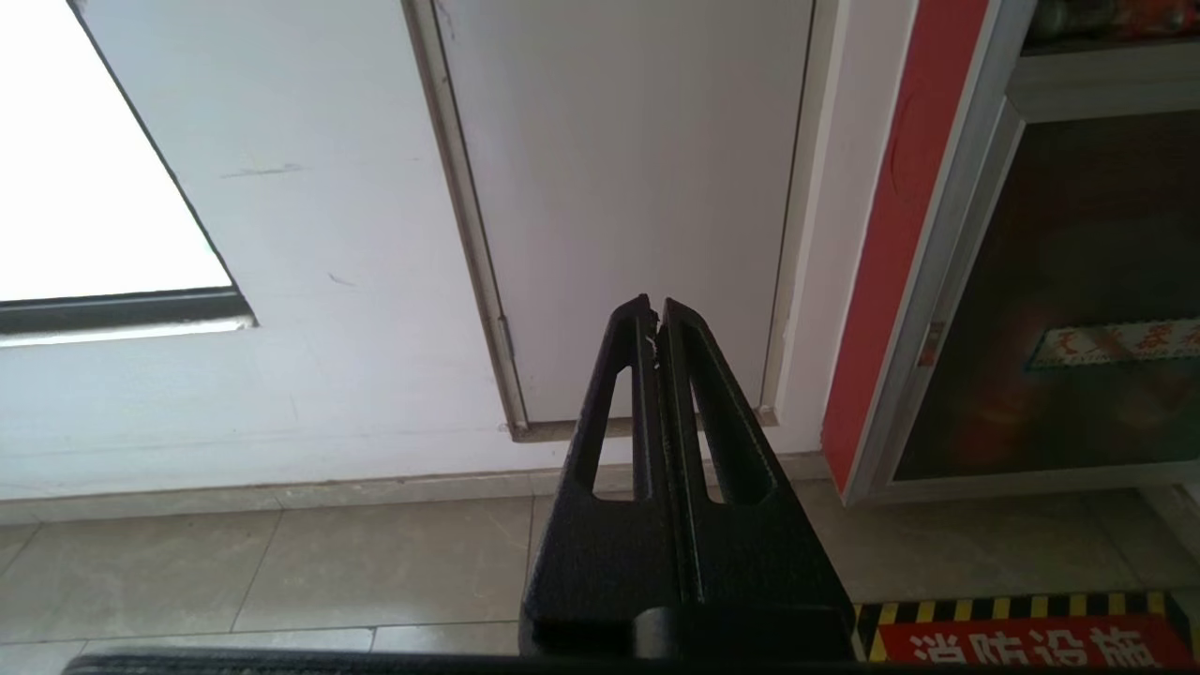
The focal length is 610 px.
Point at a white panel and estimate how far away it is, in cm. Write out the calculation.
Position in the image: (618, 187)
Edge pixels: (481, 211), (785, 211)
Span in pixels = 785 - 481 = 304 px
True span ≈ 50.7 cm
Depth = focal length * true span / span in pixels = 610 * 50.7 / 304 = 101.7 cm
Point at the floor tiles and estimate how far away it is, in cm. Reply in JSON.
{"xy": [282, 562], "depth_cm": 136.6}
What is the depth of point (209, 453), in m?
1.381
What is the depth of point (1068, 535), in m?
1.277
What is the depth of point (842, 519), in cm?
134.2
